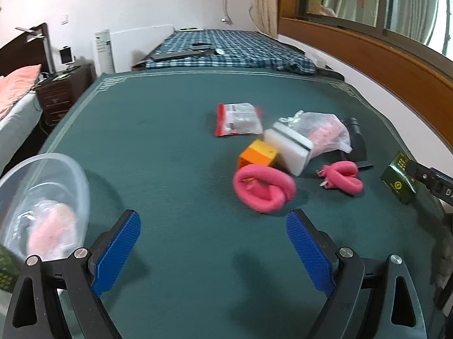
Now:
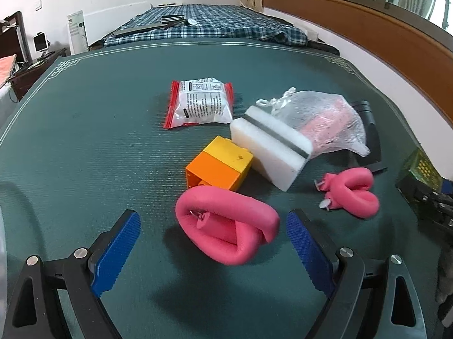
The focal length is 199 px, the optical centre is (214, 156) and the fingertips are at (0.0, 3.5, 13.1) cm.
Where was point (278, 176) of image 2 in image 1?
[292, 165]
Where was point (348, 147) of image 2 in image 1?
[338, 148]
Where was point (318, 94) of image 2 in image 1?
[318, 114]
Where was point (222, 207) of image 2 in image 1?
[264, 174]
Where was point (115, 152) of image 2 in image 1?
[182, 149]
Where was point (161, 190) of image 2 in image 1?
[219, 173]
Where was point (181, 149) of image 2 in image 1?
[231, 148]
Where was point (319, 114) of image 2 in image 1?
[319, 127]
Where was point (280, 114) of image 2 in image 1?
[294, 126]
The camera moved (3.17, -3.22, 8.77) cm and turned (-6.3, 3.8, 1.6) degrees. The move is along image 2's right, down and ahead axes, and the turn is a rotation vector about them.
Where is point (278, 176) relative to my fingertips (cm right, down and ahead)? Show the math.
Same point in image 1: (292, 165)
Lens distortion: small
Corrected for the turn = (292, 165) rotated by (6.3, -3.8, -1.6) degrees = (277, 141)
Parallax in y = 141 − 176 = -35 px
Pixels from centre = 141 − 156 = -15 px
Depth = (focal length × move down − pixels from centre × move ahead) ÷ parallax = (199 × (-3.22) − (-15) × 8.77) ÷ (-35) = (-640.78 − (-131.55)) ÷ (-35) = -509.23 ÷ (-35) = 14.5 cm
Right of the camera ≈ 4.8 cm
Down from the camera ≈ 1.6 cm
Offset = (right, down, depth) − fingertips = (4.8, 1.6, 14.5) − (0.0, 3.5, 13.1) = (4.8, -1.9, 1.4) cm
Is that point where the fingertips would close? no
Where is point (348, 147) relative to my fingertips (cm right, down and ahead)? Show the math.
Same point in image 1: (338, 148)
Lens distortion: too large to triangulate
Depth ≈ 13.7 cm
Right of the camera ≈ 11.1 cm
Down from the camera ≈ -0.7 cm
Offset = (right, down, depth) − fingertips = (11.1, -0.7, 13.7) − (0.0, 3.5, 13.1) = (11.1, -4.2, 0.6) cm
Is that point where the fingertips would close? no
